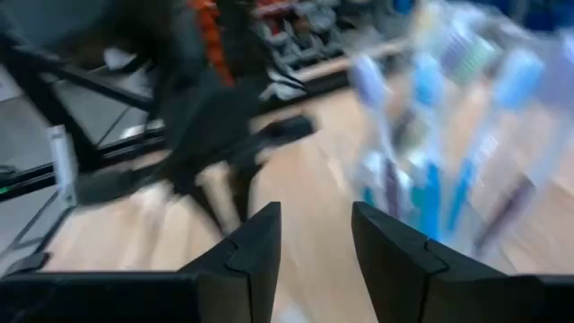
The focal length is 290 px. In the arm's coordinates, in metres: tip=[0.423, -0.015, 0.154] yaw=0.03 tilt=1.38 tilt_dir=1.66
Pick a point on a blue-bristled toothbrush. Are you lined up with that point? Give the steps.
Blue-bristled toothbrush: at (523, 68)
Spot straight below the gripper: below the picture
Gap right in the picture ≈ 0.121 m
Gap up in the picture ≈ 0.075 m
Picture right, in the arm's axes = (cos(yaw), sin(yaw)) = (cos(0.03), sin(0.03)) = (1.000, 0.030)
Picture up, in the arm's axes = (-sin(yaw), cos(yaw)) = (-0.030, 1.000)
Move = gap right * picture right + gap up * picture up = 0.121 * (1.000, 0.030) + 0.075 * (-0.030, 1.000) = (0.119, 0.079) m
Goal = tip + move = (0.423, -0.015) + (0.119, 0.079) = (0.542, 0.064) m
Distance to move = sqrt(0.119^2 + 0.079^2) = 0.143 m
Lined up (within 0.02 m)? 0.143 >= 0.02, so no
